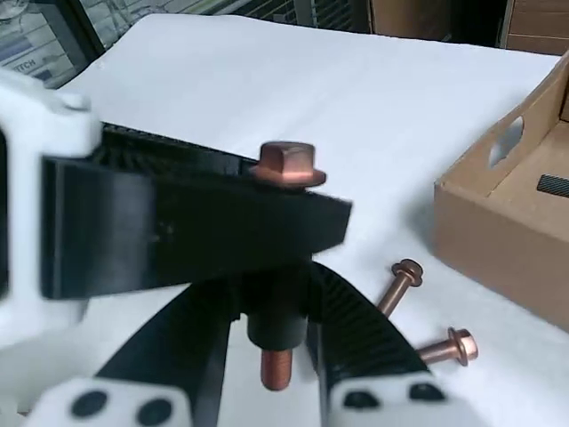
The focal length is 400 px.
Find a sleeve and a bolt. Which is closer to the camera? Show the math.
Sleeve: at (275, 320), depth ≈ 12.5 cm
Bolt: at (286, 164), depth ≈ 9.8 cm
Compare the depths: 9.8 < 12.5
Closer: bolt
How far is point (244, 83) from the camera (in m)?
0.537
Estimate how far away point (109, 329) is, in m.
0.282
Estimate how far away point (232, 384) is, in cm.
23.8
